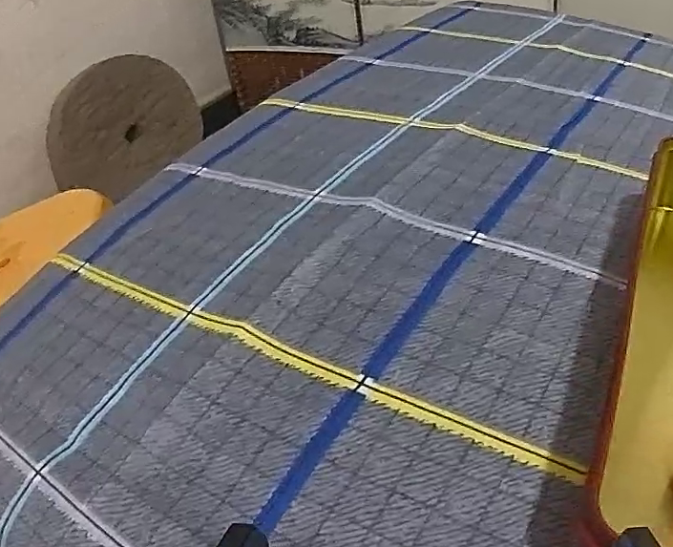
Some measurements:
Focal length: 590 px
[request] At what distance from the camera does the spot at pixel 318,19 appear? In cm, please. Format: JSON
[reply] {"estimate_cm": 146.6}
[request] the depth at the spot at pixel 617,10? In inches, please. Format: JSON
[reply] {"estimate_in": 37.5}
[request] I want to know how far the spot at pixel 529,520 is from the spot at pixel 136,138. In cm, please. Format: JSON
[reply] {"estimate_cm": 155.7}
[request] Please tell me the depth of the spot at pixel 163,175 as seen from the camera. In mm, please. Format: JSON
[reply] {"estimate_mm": 414}
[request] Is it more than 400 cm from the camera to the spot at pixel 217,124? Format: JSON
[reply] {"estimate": false}
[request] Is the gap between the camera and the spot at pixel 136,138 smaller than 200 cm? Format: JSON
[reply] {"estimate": true}
